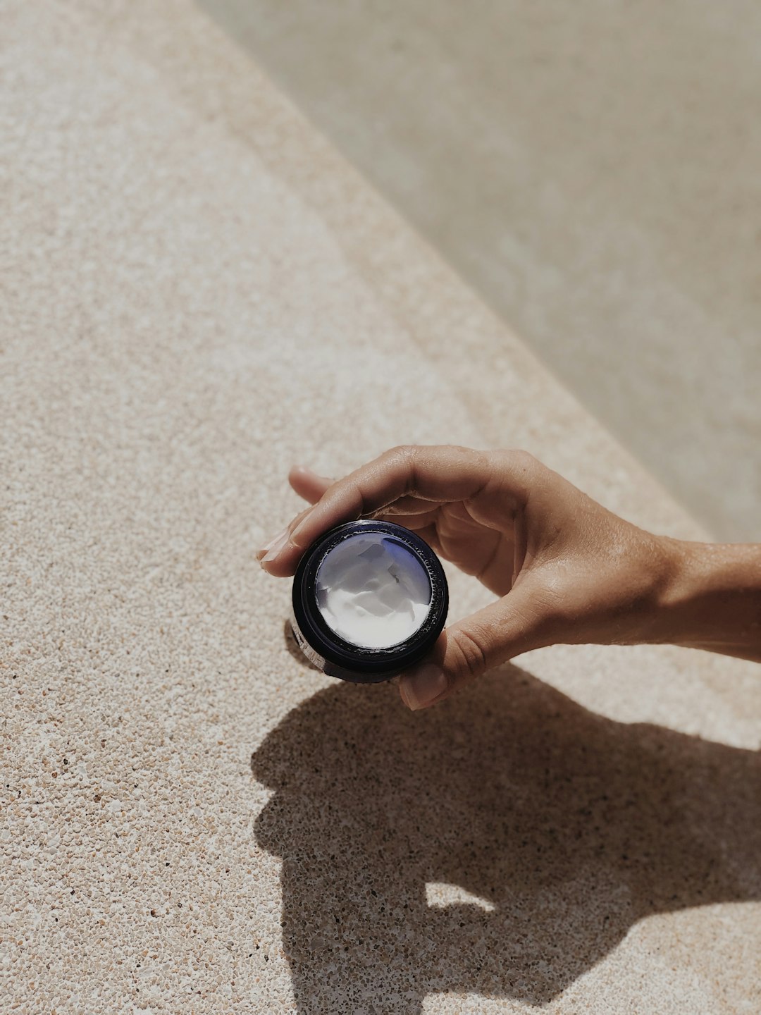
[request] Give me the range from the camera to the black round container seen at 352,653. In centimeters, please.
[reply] 40.0cm
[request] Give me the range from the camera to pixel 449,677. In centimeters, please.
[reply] 41.3cm
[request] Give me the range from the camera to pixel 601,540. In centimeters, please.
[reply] 45.8cm
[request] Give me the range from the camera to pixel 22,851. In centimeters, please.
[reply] 44.2cm
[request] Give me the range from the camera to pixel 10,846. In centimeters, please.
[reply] 44.2cm
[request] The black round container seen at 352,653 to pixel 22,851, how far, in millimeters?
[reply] 159mm
